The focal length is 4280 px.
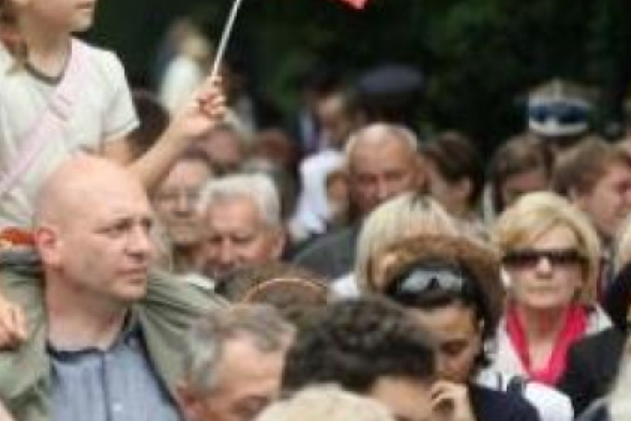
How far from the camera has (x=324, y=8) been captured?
1072 inches

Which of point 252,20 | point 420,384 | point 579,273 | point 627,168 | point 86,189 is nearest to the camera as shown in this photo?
point 420,384

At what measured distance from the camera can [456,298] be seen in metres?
11.6

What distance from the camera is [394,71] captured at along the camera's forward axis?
80.1 feet

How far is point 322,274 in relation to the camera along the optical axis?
57.0ft

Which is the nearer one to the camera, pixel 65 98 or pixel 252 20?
pixel 65 98

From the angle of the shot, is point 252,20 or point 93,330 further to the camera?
point 252,20

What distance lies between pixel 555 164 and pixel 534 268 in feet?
13.9

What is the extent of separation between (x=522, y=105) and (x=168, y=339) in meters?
11.6

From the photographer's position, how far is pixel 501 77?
23.2 m

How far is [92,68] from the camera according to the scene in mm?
12406

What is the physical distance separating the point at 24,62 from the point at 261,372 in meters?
2.63

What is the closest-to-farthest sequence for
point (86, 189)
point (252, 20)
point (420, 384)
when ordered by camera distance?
point (420, 384), point (86, 189), point (252, 20)

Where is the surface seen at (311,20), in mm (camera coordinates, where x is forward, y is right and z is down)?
(27412, -29, -1220)

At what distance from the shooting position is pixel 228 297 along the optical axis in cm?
1197

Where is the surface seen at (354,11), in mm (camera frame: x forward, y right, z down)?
(26863, 245, -1252)

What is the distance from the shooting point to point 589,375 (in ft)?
41.6

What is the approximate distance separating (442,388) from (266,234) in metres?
4.88

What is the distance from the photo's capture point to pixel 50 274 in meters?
11.4

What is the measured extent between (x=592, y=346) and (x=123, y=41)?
1184 inches

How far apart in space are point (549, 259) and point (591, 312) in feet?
0.89

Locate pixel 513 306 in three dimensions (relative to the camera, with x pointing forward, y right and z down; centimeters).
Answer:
(1403, 65, 31)

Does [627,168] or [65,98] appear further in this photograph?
[627,168]
